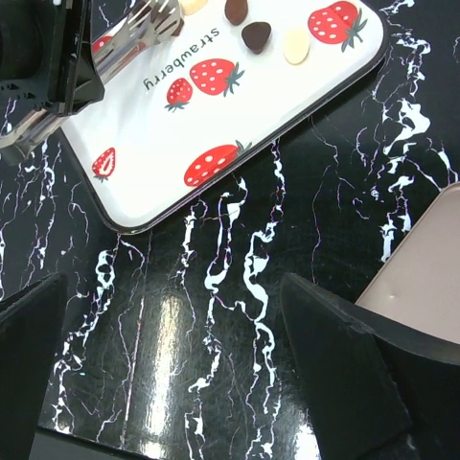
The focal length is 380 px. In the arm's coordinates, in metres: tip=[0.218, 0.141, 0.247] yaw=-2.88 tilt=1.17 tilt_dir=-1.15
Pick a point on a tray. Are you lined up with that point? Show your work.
Tray: at (139, 150)
Going straight down, the gripper lands at: (262, 313)
Offset right in the picture: about -0.128 m
Offset up in the picture: about 0.192 m
Picture right, in the arm's axes = (cos(yaw), sin(yaw)) = (cos(-2.88), sin(-2.88)) = (-0.966, -0.259)
Picture up, in the arm's axes = (-sin(yaw), cos(yaw)) = (0.259, -0.966)
Move = offset right * picture right + offset up * picture up = -0.128 * (-0.966, -0.259) + 0.192 * (0.259, -0.966) = (0.173, -0.152) m
Goal = tip + move = (0.218, 0.141) + (0.173, -0.152) = (0.391, -0.011) m
Distance to move = sqrt(0.173^2 + (-0.152)^2) = 0.230 m
Lined up (within 0.02 m)? 0.230 >= 0.02, so no
